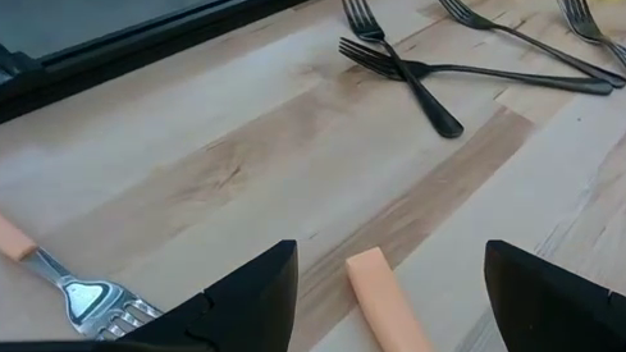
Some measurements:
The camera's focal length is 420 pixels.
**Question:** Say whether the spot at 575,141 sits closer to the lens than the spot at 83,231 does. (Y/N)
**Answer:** N

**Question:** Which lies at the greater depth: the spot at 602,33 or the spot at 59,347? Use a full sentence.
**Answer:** Between the spot at 602,33 and the spot at 59,347, the object deeper in the scene is the spot at 602,33.

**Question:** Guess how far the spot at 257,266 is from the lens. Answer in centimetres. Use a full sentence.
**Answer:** The spot at 257,266 lies at roughly 8.9cm from the camera.

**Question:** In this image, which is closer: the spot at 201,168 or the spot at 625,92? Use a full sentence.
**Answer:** Of the two, the spot at 201,168 and the spot at 625,92, the one nearest the camera is the spot at 201,168.

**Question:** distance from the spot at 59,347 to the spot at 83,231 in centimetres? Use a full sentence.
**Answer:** The 3D distance between the spot at 59,347 and the spot at 83,231 comes to 20.0cm.

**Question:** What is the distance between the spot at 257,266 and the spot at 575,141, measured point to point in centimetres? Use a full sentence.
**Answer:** Measured in 3D, the distance from the spot at 257,266 to the spot at 575,141 is 25.3cm.

